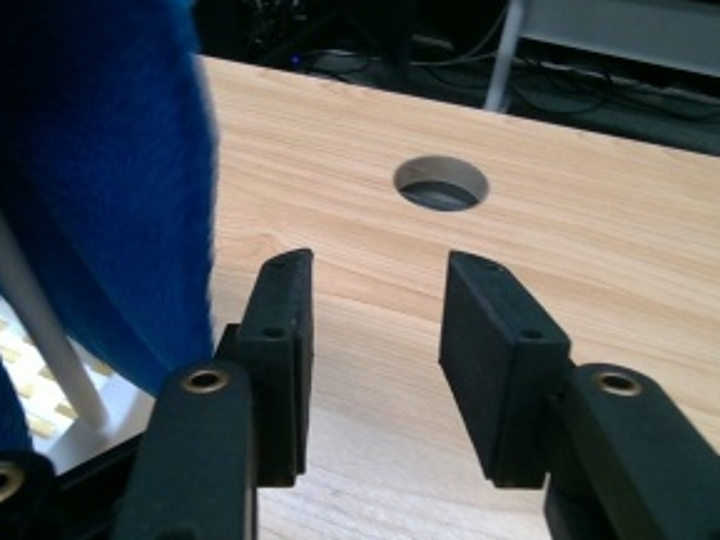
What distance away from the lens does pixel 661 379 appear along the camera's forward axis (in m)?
0.206

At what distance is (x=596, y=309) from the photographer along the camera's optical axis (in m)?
0.230

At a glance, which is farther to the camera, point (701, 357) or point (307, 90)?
point (307, 90)

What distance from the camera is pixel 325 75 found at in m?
1.753

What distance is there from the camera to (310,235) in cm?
25.5

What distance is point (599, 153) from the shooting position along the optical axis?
0.314m

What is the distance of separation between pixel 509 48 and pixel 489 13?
1.336 ft

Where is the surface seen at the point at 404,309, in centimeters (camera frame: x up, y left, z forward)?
(-1.6, -1.8, 22.5)

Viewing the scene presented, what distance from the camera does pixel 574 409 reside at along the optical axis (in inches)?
2.71

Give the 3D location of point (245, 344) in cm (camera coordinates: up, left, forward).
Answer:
(-1.0, 1.6, 7.2)

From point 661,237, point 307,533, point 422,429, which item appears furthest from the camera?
point 661,237

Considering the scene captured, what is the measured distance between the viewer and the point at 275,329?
0.076 meters

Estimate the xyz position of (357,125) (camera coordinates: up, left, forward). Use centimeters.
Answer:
(8.6, 0.2, 32.5)

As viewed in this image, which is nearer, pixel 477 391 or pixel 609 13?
pixel 477 391

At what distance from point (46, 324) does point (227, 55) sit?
1490 mm

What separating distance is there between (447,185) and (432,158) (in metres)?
0.025

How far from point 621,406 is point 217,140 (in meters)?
0.283

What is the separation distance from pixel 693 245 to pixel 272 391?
0.254 meters

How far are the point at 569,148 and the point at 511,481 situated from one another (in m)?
0.274

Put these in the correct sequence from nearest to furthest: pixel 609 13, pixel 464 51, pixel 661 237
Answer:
pixel 661 237, pixel 609 13, pixel 464 51

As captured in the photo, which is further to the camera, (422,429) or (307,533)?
(422,429)

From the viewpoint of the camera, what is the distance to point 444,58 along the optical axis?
5.988 ft

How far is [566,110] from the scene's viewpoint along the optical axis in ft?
5.390
